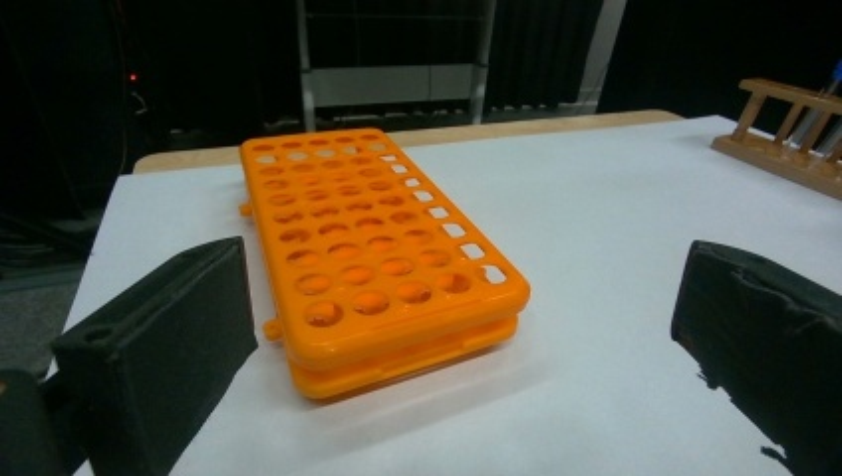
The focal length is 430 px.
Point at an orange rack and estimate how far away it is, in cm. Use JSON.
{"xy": [402, 292], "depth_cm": 22.2}
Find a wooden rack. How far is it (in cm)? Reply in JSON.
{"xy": [763, 151], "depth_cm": 51.0}
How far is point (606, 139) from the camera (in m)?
0.549
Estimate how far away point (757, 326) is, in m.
0.069
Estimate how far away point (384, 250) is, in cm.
24.9
